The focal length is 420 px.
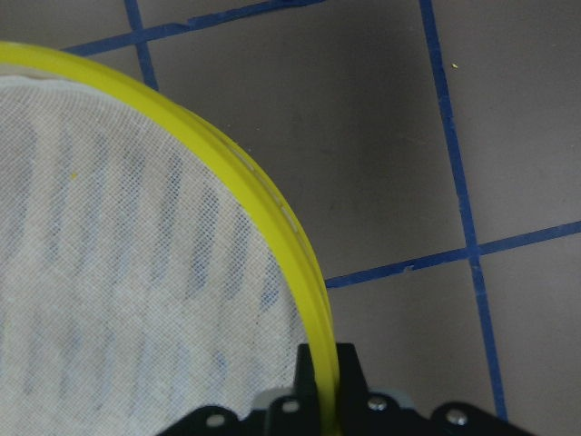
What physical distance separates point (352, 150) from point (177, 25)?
0.177 m

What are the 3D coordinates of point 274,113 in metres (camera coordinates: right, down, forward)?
(-0.015, -0.088, 0.356)

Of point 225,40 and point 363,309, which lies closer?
point 225,40

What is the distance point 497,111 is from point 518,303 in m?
0.173

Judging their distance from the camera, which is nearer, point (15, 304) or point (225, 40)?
point (15, 304)

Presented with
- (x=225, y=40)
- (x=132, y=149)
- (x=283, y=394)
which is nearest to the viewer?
(x=283, y=394)

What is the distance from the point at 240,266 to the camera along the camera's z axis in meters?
0.168

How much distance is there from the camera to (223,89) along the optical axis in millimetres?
352

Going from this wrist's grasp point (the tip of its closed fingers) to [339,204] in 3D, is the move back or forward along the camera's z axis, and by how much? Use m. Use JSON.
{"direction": "forward", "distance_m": 0.206}

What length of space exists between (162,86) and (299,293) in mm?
276

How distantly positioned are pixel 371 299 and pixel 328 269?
1.88 inches

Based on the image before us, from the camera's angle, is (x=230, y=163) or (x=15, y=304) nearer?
(x=230, y=163)

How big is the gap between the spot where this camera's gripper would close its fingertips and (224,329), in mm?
42

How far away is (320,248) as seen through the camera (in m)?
0.370

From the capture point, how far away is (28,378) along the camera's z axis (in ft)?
0.580

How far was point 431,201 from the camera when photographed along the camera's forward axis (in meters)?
0.368

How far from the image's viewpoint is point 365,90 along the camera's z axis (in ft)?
1.167

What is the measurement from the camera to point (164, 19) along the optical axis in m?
0.344

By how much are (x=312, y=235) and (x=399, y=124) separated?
0.120 meters

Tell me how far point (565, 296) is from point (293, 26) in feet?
1.108

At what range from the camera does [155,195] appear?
164 mm

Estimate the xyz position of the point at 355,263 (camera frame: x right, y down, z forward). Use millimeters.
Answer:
(56, 40, 372)

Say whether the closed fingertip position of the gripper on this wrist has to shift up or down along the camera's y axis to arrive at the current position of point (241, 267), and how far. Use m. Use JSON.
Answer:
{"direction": "up", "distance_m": 0.038}

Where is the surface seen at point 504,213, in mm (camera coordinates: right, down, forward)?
(186, -4, 371)

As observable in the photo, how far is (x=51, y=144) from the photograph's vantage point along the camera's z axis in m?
0.161

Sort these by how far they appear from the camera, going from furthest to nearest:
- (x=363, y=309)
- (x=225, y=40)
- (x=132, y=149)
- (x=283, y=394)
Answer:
(x=363, y=309), (x=225, y=40), (x=132, y=149), (x=283, y=394)

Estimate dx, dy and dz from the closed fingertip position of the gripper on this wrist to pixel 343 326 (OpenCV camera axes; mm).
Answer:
(34, 40, 218)
